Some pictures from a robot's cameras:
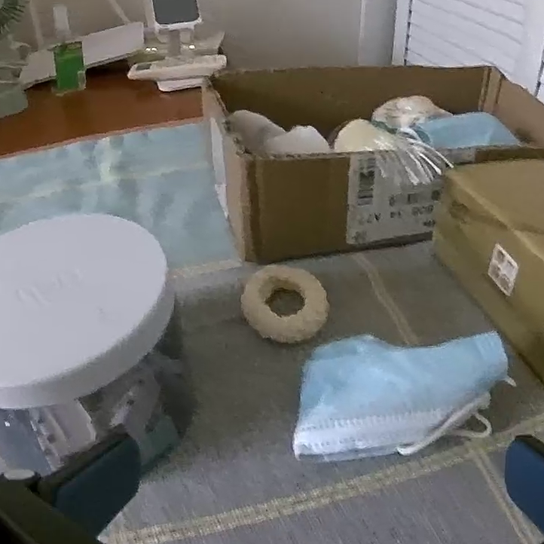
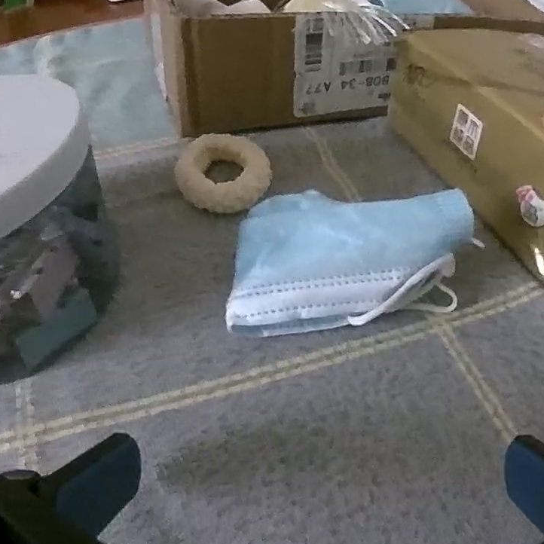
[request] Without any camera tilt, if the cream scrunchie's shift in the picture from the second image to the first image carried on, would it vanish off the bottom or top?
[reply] Bottom.
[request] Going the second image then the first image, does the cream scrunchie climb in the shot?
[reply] No.
